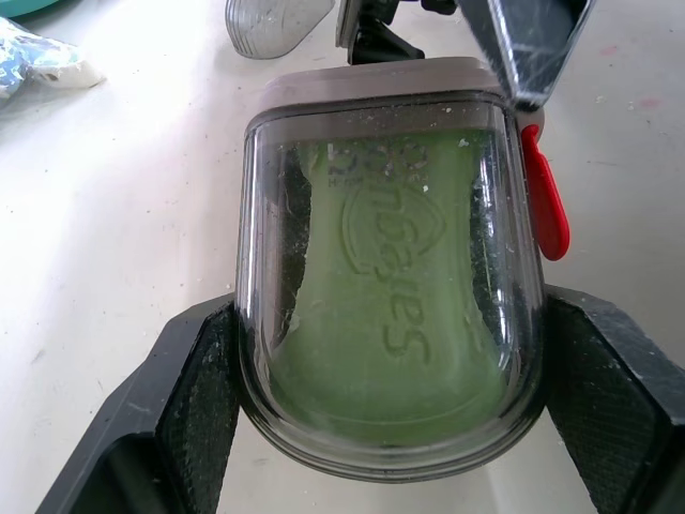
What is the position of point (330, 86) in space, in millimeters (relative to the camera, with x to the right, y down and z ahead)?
(-3, -39, 96)

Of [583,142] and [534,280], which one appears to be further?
[583,142]

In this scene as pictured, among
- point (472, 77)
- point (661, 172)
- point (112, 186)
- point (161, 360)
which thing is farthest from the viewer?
point (112, 186)

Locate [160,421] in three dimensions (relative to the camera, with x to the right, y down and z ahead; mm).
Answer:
(-26, 23, 58)

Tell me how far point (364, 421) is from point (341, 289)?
0.025m

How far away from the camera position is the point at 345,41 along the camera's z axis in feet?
0.452

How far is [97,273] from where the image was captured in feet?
0.580

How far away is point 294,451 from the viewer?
8.0cm

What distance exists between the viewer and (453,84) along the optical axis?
9.2 cm

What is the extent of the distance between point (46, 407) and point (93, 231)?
0.078 metres

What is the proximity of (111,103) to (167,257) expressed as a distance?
0.131 metres

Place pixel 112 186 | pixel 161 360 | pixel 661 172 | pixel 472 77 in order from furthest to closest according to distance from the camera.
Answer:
1. pixel 112 186
2. pixel 661 172
3. pixel 472 77
4. pixel 161 360

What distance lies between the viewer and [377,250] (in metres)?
0.084

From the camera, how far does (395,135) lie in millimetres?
91

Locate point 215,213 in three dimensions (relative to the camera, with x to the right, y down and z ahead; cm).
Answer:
(-5.6, -1.9, 18.0)

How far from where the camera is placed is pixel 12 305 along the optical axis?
178 mm

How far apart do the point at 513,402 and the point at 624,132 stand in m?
0.130

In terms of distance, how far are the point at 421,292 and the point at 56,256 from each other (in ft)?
0.592

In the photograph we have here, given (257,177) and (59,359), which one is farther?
(59,359)

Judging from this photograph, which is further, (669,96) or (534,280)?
(669,96)

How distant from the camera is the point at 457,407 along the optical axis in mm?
76

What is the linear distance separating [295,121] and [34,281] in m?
0.159

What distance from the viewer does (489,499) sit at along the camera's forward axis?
0.283ft
